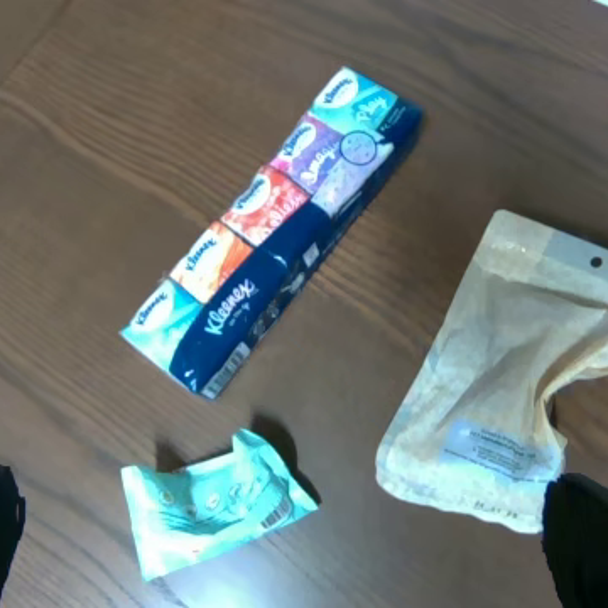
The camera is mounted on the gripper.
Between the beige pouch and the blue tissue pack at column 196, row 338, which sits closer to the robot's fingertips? blue tissue pack
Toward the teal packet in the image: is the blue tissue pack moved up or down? down
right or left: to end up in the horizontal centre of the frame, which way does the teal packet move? right
